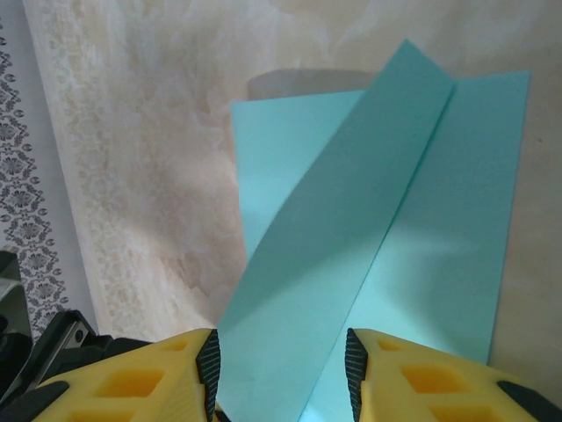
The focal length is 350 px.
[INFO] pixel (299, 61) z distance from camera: 0.11 m.
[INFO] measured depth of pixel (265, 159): 0.14 m.
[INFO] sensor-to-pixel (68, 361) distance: 0.15 m.
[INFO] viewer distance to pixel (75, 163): 0.50 m.
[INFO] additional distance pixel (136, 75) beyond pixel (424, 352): 0.16 m.
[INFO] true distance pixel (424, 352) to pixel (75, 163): 0.55 m.
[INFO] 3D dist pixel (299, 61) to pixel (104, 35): 0.23 m.
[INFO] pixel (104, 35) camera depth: 0.27 m.
